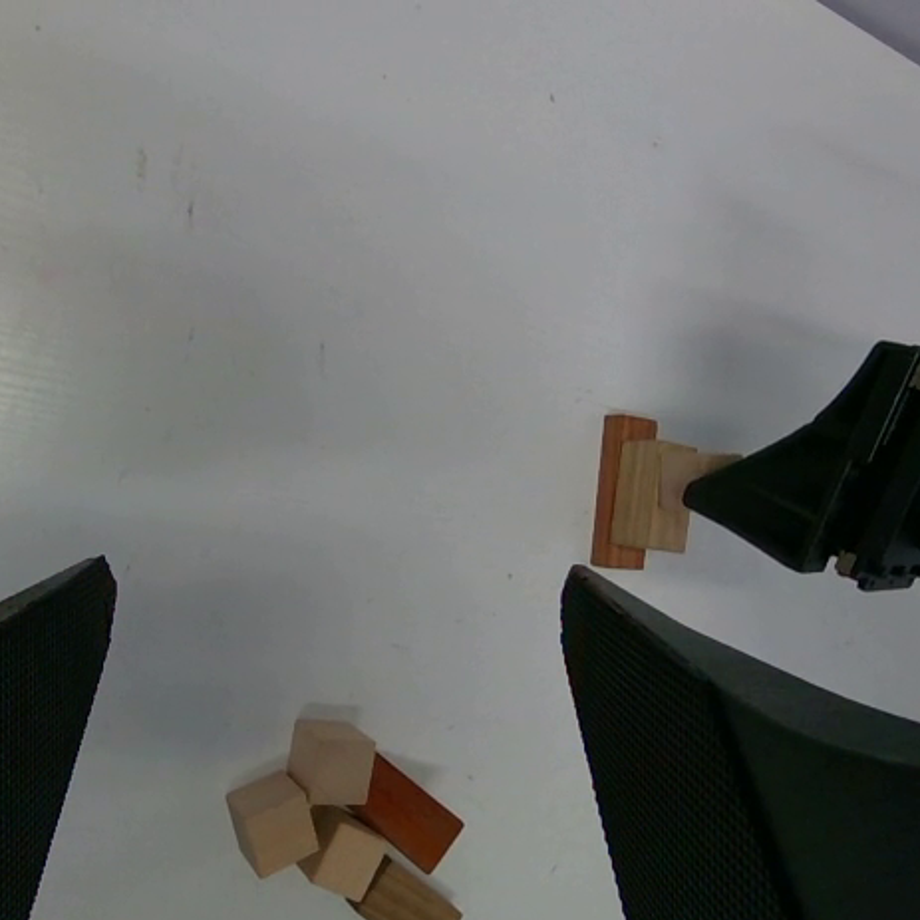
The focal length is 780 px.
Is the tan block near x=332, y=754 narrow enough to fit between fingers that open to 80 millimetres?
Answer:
yep
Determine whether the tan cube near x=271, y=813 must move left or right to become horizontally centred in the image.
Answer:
right
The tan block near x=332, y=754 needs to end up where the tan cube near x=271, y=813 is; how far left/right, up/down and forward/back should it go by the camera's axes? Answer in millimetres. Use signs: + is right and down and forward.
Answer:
[-27, 22, -13]
